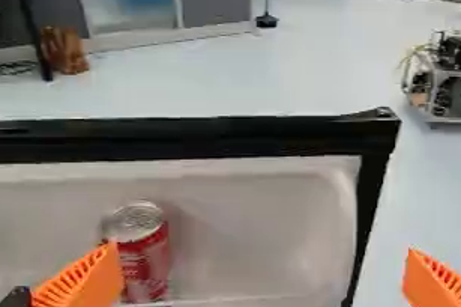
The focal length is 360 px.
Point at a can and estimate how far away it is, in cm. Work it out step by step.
Location: (137, 226)
Edges: (128, 205), (156, 302)
Apparent size = sqrt((156 - 128)^2 + (302 - 205)^2) = 101 px
Actual size ≈ 9.4 cm
Depth = focal length * actual size / apparent size = 360 * 9.4 / 101 = 33.5 cm
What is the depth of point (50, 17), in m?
2.987
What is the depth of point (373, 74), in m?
2.998
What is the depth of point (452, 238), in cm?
138.2
